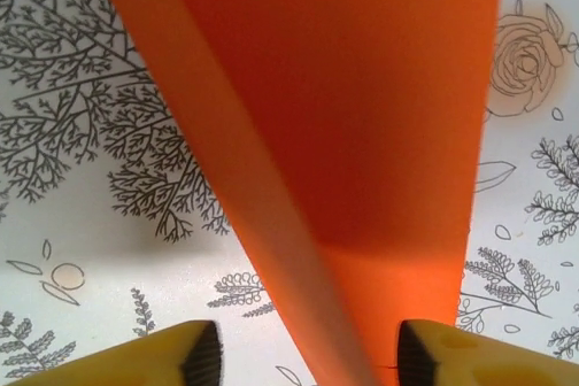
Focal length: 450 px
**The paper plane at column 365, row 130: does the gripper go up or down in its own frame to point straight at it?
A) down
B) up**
B)

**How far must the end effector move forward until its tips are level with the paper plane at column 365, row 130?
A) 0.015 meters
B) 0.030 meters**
B)

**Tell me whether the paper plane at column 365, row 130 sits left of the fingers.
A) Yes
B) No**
B)

